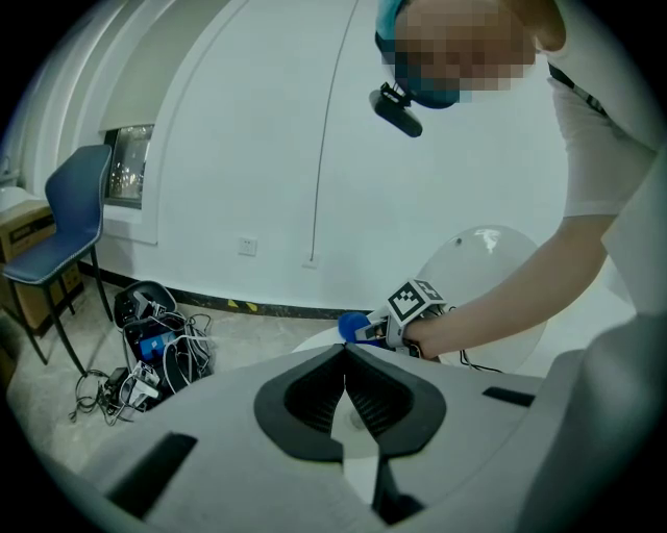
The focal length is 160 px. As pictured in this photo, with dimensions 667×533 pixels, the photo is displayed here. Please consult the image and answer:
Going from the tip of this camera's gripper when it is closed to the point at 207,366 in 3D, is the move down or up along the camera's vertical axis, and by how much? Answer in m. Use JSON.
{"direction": "down", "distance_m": 0.340}

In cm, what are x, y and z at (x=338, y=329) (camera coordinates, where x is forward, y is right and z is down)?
(38.9, 0.1, 16.3)

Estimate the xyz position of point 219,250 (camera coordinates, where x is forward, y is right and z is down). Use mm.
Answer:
(678, -591, -81)

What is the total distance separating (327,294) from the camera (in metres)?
0.963

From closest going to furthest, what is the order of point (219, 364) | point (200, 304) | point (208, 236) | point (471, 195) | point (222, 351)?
1. point (219, 364)
2. point (222, 351)
3. point (208, 236)
4. point (200, 304)
5. point (471, 195)

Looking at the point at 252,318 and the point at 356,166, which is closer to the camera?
the point at 356,166

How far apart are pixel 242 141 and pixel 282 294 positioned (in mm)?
805

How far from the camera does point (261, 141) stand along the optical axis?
548 mm

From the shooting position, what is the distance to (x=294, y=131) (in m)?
0.570

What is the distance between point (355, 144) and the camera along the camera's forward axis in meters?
0.660

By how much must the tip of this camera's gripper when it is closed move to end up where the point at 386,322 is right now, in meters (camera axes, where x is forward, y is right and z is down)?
(0.173, 0.084, 0.053)

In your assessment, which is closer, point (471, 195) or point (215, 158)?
point (215, 158)

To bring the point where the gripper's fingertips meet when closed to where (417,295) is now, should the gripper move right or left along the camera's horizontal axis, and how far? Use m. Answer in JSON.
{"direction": "right", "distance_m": 0.125}

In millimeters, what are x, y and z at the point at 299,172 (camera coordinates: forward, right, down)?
(654, -175, -437)

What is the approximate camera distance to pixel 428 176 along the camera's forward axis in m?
0.829

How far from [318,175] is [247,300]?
2.499ft

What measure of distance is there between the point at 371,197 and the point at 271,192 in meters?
0.506

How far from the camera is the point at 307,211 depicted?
0.739 meters

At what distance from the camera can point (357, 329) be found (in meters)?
0.363

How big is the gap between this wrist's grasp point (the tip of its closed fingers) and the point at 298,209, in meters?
0.722

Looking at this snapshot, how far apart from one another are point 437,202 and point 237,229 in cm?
120.6

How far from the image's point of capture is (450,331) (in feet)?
0.649

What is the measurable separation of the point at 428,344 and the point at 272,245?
0.753m

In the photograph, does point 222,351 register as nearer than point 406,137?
Yes

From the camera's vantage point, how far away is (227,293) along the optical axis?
76.7 cm

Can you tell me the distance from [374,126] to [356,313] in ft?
2.921

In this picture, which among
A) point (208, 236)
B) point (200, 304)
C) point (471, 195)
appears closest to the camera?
point (208, 236)
